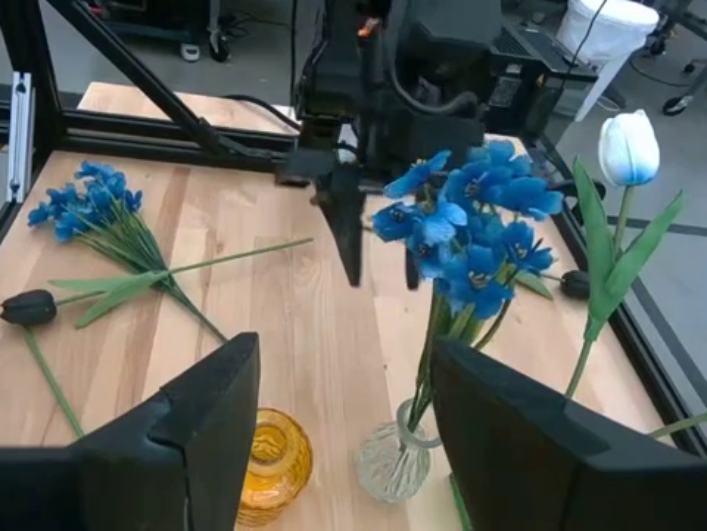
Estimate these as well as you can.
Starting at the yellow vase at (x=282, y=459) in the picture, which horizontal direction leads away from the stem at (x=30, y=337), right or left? Right
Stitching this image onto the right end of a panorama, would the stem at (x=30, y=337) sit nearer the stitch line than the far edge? Yes
